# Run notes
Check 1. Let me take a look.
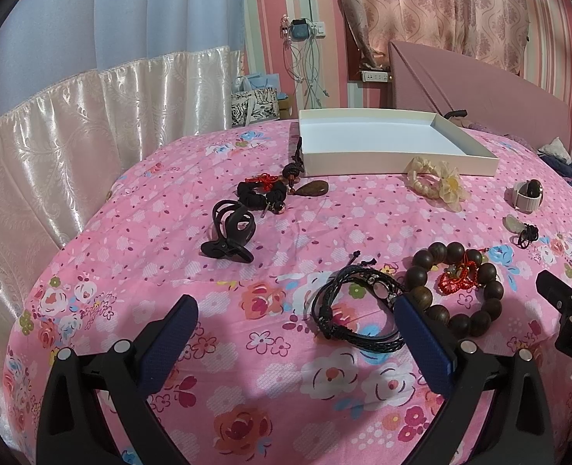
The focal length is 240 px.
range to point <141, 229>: 10 inches.
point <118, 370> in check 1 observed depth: 2 inches.
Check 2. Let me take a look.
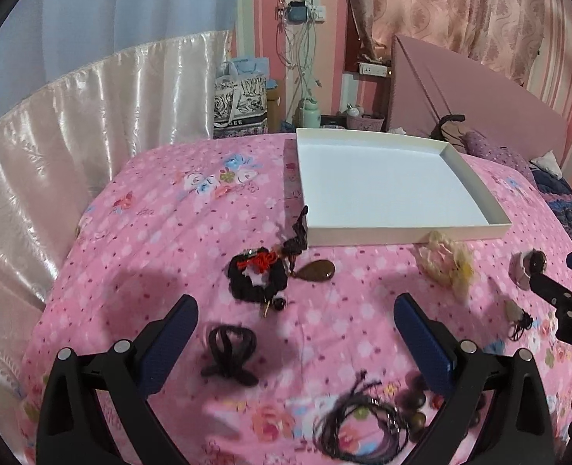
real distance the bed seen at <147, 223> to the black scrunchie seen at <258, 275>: 7 inches.
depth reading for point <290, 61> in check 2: 38 inches.
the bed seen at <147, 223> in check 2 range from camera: 11 inches.
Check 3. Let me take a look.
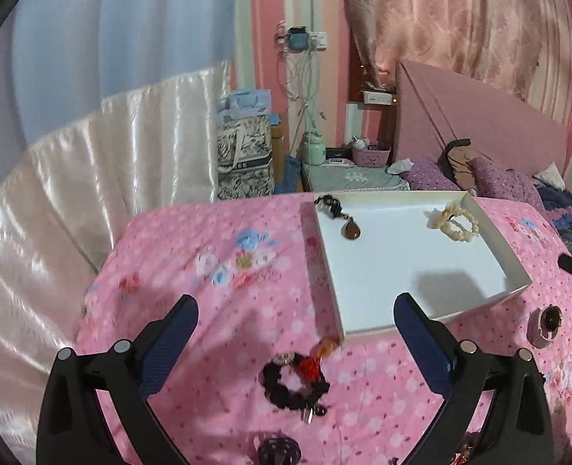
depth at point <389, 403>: 7 inches.
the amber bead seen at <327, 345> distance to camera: 9 inches.
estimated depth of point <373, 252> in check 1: 8 inches.
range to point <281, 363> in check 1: 5 inches.
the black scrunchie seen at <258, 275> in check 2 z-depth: 10 inches.
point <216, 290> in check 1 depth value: 7 inches.
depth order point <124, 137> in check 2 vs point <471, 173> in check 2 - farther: Point <124, 137> in check 2.
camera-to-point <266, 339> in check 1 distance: 6 inches.
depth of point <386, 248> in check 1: 8 inches.
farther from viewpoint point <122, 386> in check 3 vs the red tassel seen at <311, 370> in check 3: The red tassel seen at <311, 370> in check 3.
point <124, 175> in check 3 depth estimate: 16 inches.
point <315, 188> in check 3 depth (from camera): 40 inches.
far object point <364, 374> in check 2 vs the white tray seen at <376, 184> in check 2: The white tray seen at <376, 184> in check 2.
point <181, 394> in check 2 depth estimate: 6 inches.
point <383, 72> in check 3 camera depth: 37 inches.
